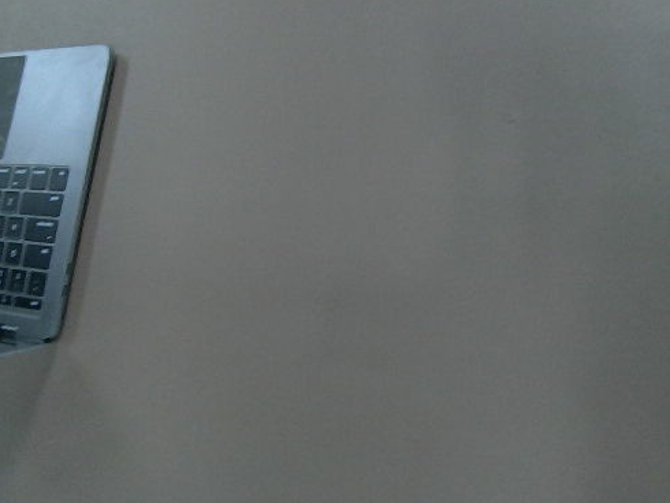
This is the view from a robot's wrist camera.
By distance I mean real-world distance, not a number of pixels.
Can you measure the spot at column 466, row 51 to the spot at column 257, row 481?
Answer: About 25.9 centimetres.
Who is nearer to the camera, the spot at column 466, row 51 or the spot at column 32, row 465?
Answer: The spot at column 466, row 51.
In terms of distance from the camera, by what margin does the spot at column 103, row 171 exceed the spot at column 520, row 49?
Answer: About 10.7 centimetres.
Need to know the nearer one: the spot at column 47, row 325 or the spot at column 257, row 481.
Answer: The spot at column 257, row 481.
